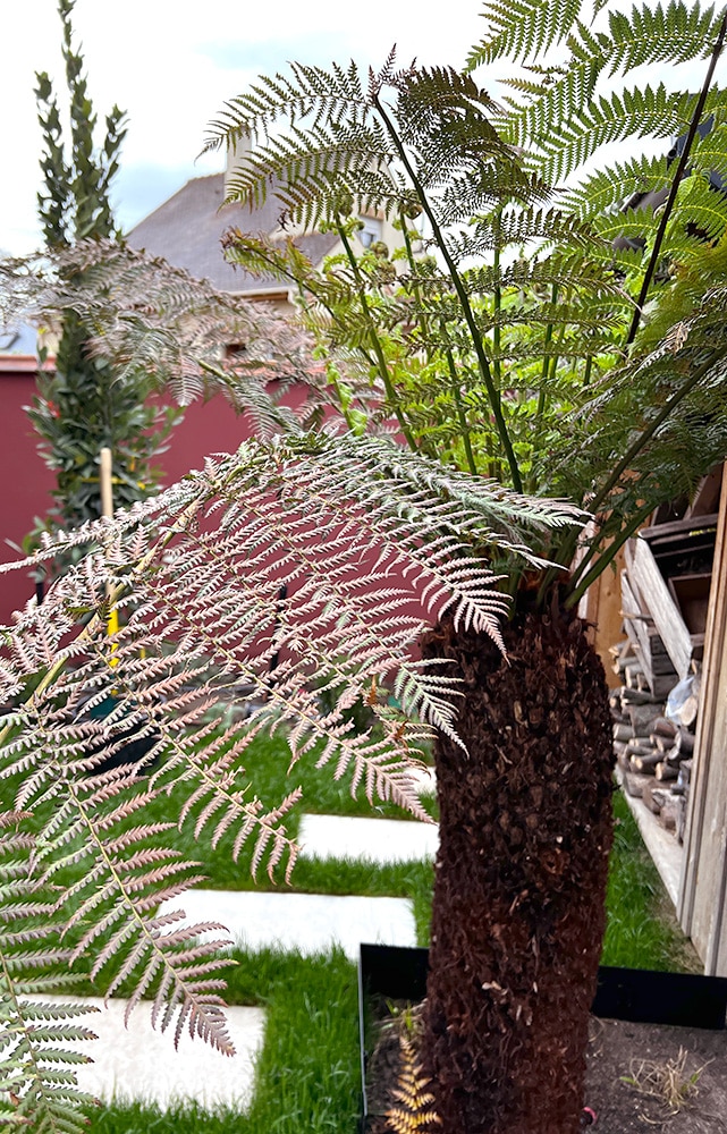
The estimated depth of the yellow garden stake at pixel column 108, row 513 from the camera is 3.46 m.
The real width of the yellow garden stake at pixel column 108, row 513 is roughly 0.03 m.
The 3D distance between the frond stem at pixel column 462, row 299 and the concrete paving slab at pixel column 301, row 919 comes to 1.83 m.
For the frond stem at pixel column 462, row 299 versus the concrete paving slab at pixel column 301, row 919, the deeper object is the concrete paving slab.
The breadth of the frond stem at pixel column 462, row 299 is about 0.01 m.
